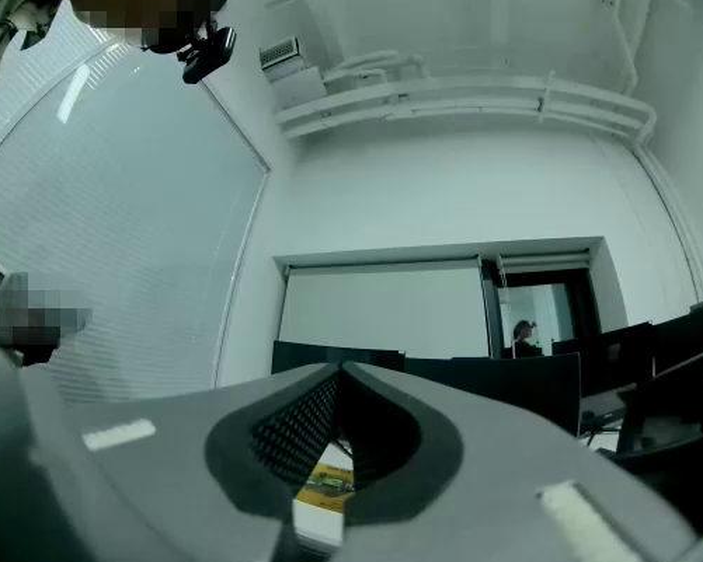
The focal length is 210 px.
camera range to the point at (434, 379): 23.4 inches
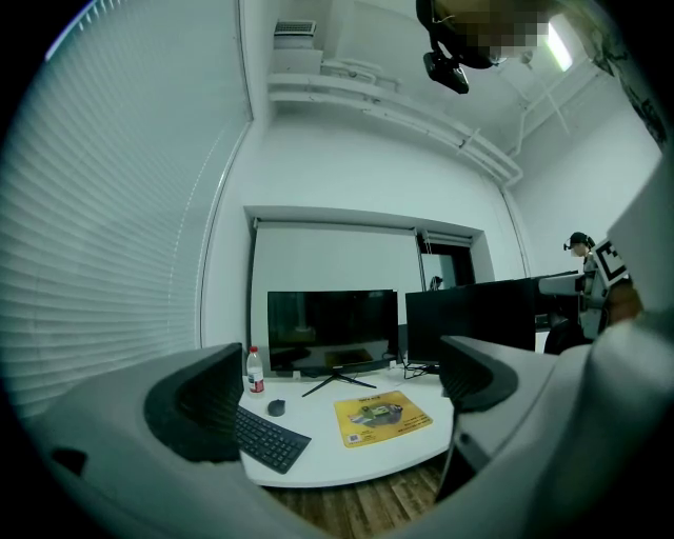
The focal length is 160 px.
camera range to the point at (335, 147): 45.7 inches
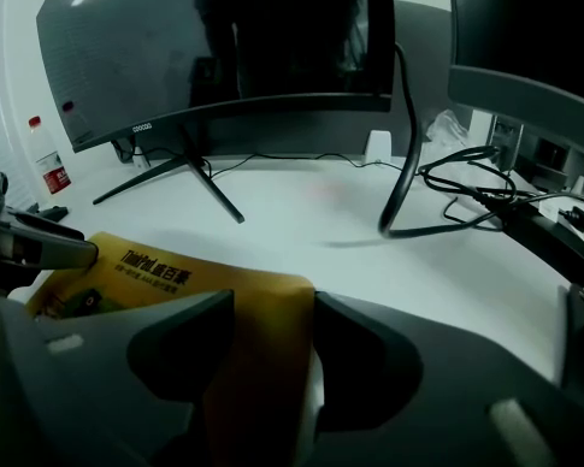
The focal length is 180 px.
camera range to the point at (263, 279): 5.1 inches
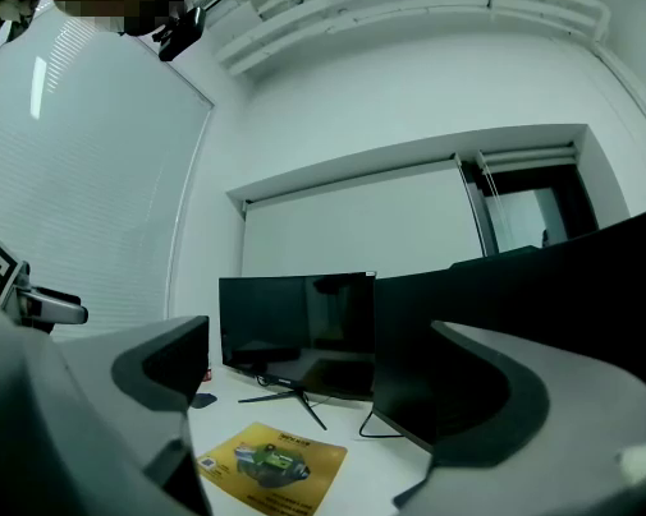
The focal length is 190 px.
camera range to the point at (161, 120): 25.8 inches
